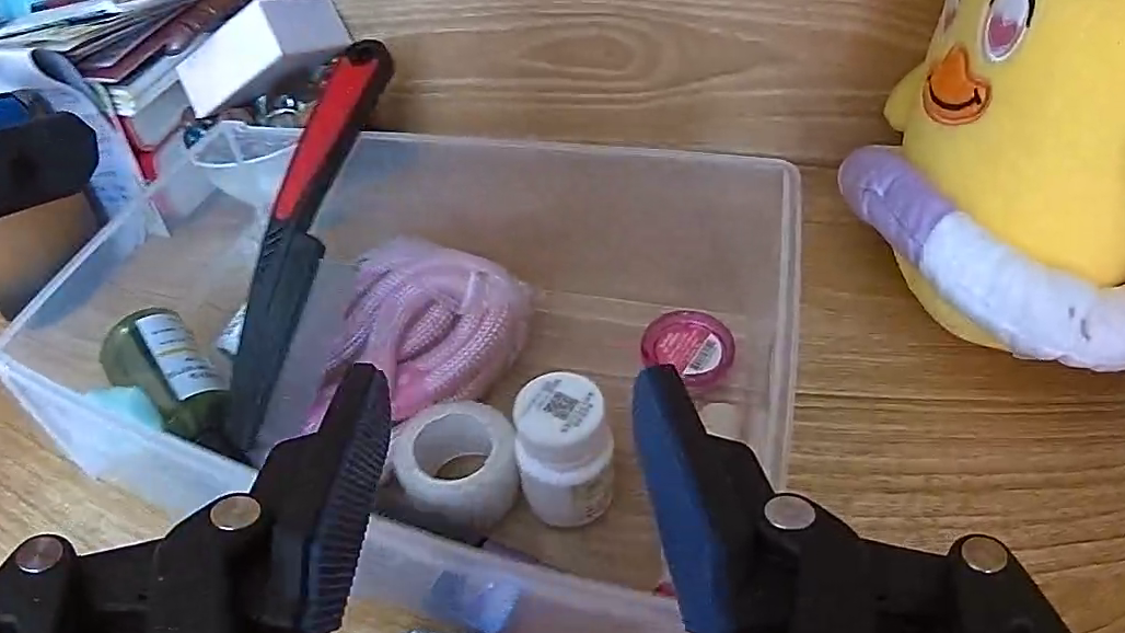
### When the green bottle near (164, 369) is pulled away from the yellow chick plush near (1078, 150), which side of the green bottle near (164, 369) goes last, left or right?
Right.

### Moving straight from the camera at a steady speed, which of the green bottle near (164, 369) or the yellow chick plush near (1078, 150) would be reached later?
The green bottle.

### If the tape roll near (454, 462) were mistakenly moved to exactly where the yellow chick plush near (1078, 150) is, would it shift to the left or right?
Right.

### After img = np.flipud(img), which side of the tape roll near (454, 462) is the green bottle near (164, 369) on, left or right?
Left.

### If pixels are streamed from the bottom row upward, does the yellow chick plush near (1078, 150) arrive before the tape roll near (454, 462)?
No.

